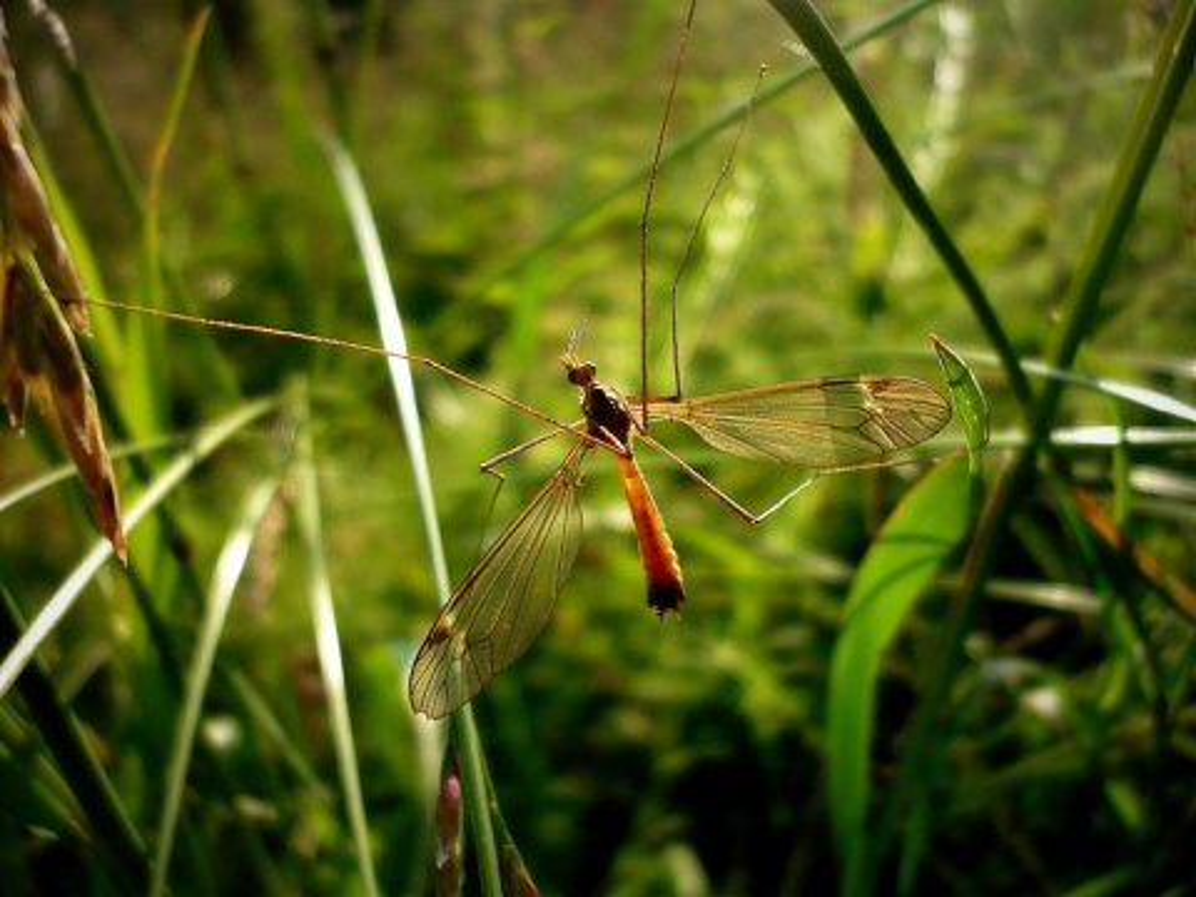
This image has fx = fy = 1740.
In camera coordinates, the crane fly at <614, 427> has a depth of 11cm.
